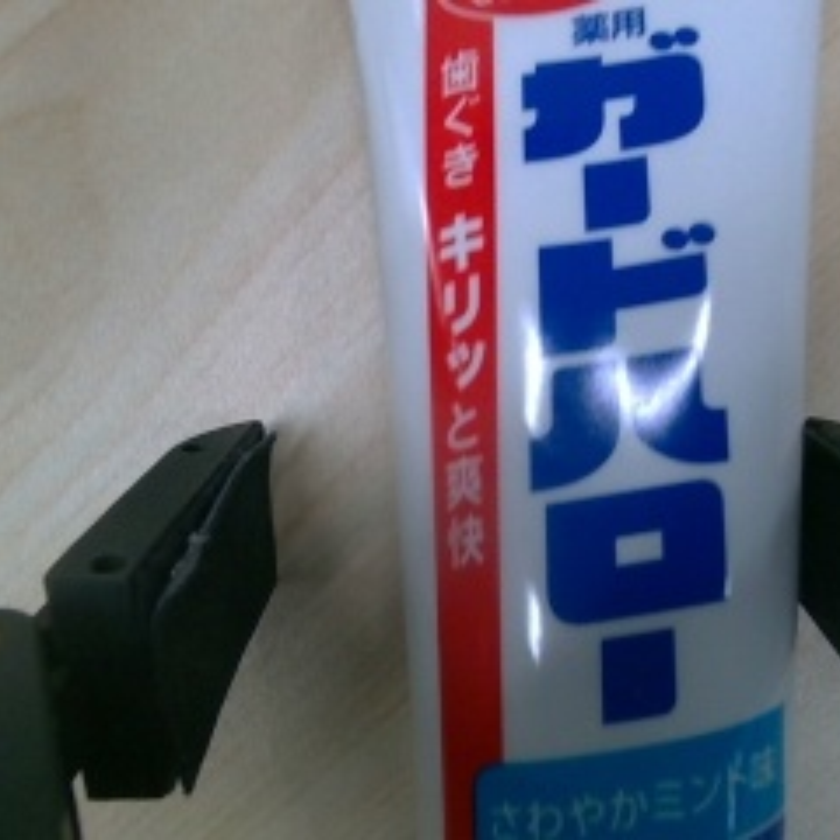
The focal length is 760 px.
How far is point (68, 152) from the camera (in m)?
0.105
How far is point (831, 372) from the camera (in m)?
0.108
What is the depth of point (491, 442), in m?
0.080
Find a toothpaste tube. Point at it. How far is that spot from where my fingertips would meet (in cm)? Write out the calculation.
Where the fingertips would meet: pixel (523, 470), depth ≈ 11.4 cm
Toothpaste tube: pixel (596, 127), depth ≈ 8.3 cm
Forward = object depth - fingertip depth = 8.3 - 11.4 = -3.1 cm
Right of the fingertips ≈ 0.5 cm
Down from the fingertips ≈ -3.9 cm
Straight-line distance = √(forward² + right² + down²) = √((-3.1)² + 0.5² + (-3.9)²) = 5.0 cm
